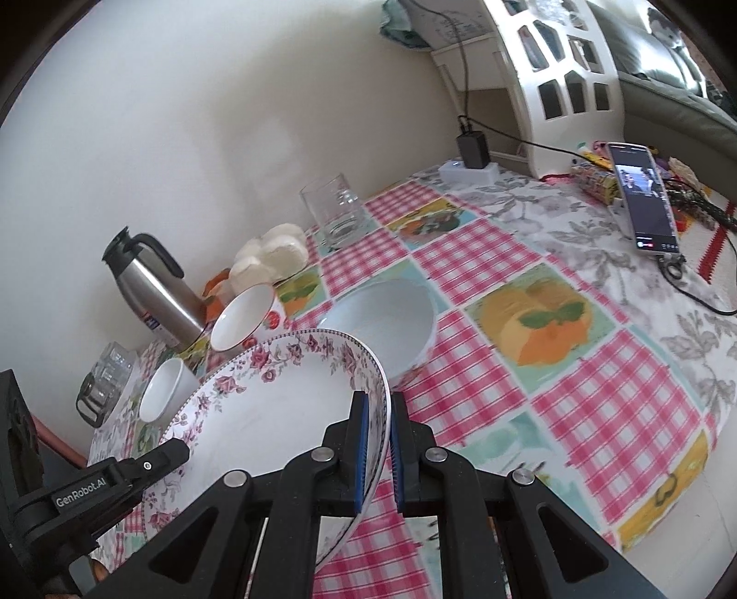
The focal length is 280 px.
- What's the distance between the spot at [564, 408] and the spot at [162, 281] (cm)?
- about 63.1 cm
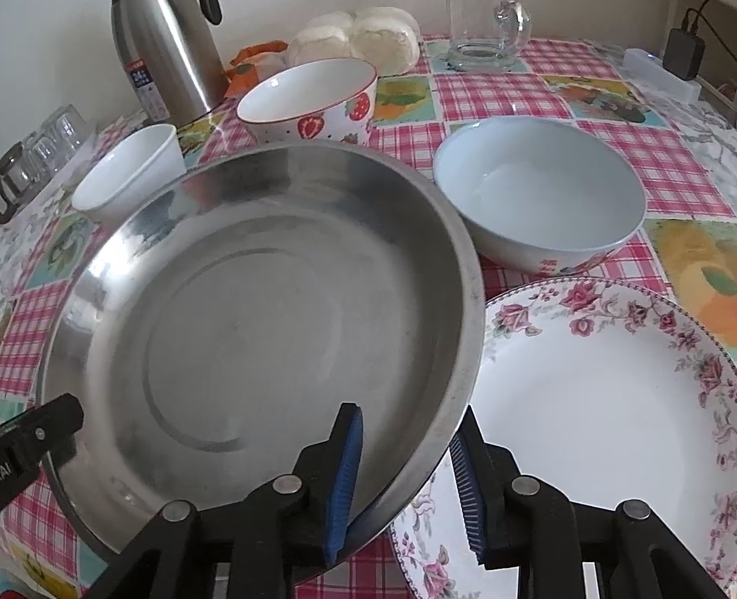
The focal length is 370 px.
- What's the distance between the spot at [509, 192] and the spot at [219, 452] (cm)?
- about 20.2 cm
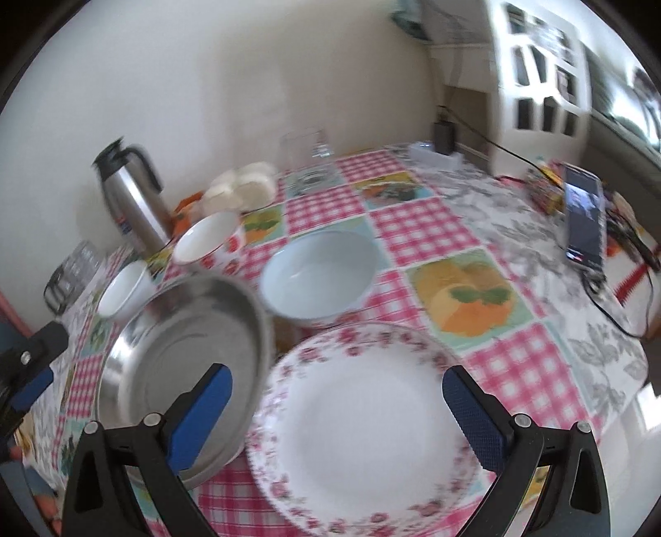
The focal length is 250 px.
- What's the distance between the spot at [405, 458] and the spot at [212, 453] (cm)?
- about 15.2 cm
